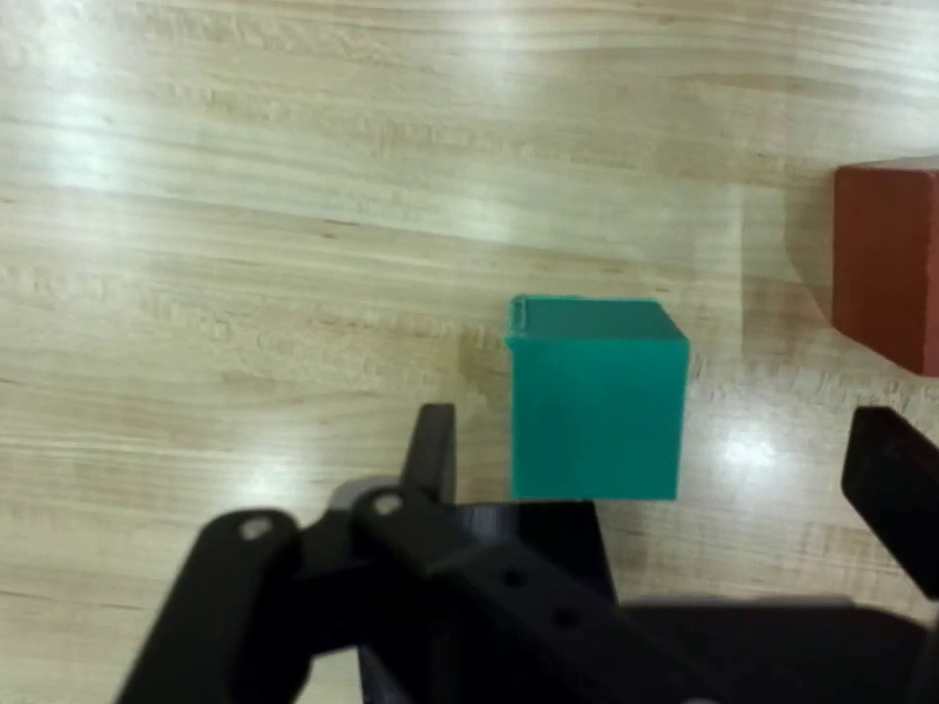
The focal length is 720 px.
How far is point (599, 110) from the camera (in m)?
0.206
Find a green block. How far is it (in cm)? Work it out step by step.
Location: (601, 348)
Opposite edges: (513, 396), (683, 401)
Size in the image = sqrt((683 - 513)**2 + (401 - 396)**2) = 170 px
True size ~ 4.3 cm
Depth = focal length * true size / size in the image = 720 * 4.3 / 170 = 18.2 cm
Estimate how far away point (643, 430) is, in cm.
18.3
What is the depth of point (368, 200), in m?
0.214
